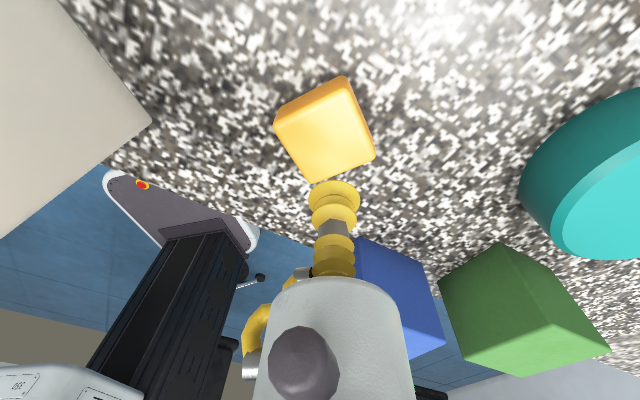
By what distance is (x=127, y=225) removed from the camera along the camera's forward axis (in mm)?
1511

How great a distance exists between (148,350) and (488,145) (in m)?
0.984

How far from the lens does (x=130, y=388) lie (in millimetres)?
639

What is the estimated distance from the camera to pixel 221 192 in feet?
0.814

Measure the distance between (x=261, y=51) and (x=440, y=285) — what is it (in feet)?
1.017

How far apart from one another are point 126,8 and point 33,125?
93 millimetres

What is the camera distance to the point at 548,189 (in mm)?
194

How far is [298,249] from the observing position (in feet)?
5.213

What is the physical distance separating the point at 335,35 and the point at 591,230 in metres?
0.231

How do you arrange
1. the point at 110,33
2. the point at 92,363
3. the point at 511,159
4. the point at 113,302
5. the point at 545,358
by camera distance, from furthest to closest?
the point at 113,302 → the point at 92,363 → the point at 545,358 → the point at 511,159 → the point at 110,33

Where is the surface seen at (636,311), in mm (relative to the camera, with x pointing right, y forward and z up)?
(431, 354, -152)

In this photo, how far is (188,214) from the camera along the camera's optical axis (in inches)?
42.59

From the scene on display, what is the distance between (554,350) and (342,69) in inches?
11.94

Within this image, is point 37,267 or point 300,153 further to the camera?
point 37,267

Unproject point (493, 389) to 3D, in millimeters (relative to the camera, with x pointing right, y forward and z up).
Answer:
(1870, 2803, -2043)

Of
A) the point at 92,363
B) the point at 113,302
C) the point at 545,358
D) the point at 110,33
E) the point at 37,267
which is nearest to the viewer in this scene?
the point at 110,33

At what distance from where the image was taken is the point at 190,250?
3.517 feet

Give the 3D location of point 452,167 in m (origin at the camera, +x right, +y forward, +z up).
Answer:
(0.112, 0.221, 0.028)

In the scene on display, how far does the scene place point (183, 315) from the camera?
2.730 feet

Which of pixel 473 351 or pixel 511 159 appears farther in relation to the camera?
pixel 473 351

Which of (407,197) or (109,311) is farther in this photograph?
(109,311)

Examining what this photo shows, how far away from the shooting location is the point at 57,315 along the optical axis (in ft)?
7.541

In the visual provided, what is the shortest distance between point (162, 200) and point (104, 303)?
1.781m
